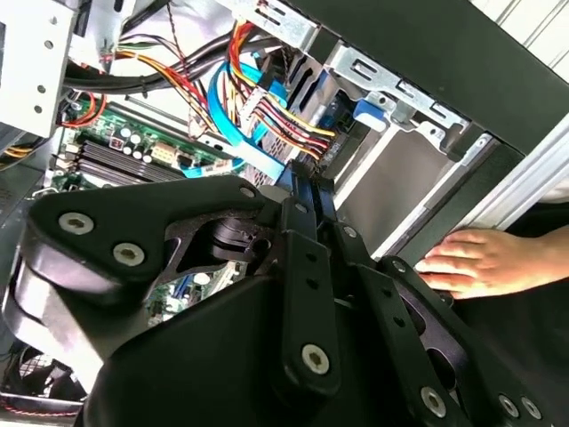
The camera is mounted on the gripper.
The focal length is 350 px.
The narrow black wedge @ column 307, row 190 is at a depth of 143 mm.
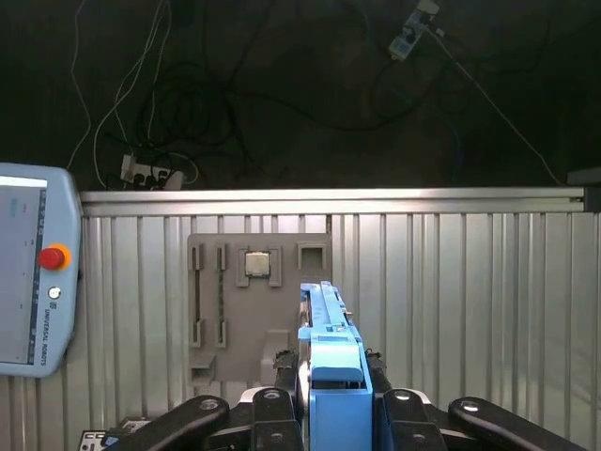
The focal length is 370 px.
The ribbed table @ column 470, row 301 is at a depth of 547 mm.
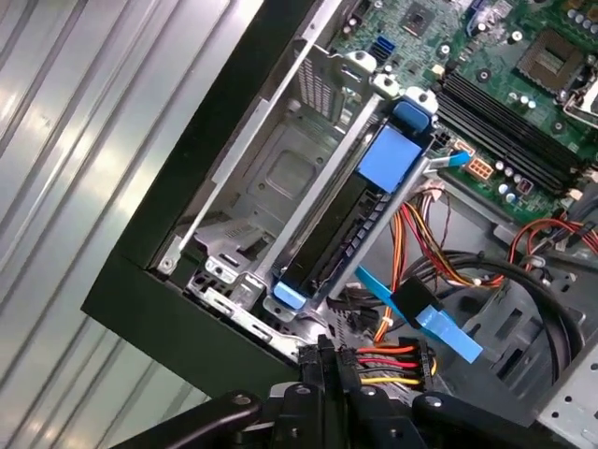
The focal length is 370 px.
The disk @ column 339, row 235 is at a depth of 186 mm.
